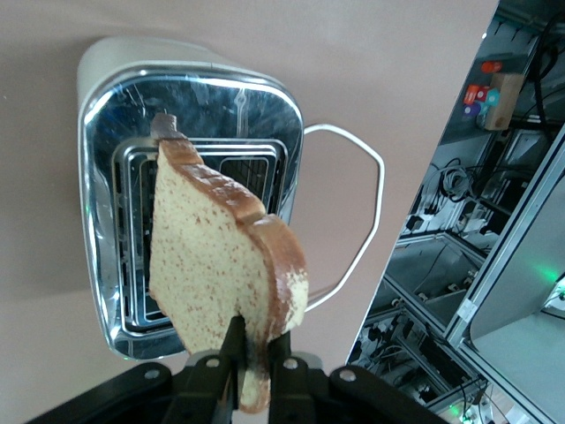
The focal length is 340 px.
distance from camera to the bread at x=213, y=266:
0.16 meters.
depth of the spot at x=450, y=59:
0.54 meters.
deeper object, the cream toaster at x=107, y=97 vs the spot at x=236, y=37:
The spot at x=236, y=37.
the spot at x=440, y=320 depth from viewpoint:
1.42 meters.
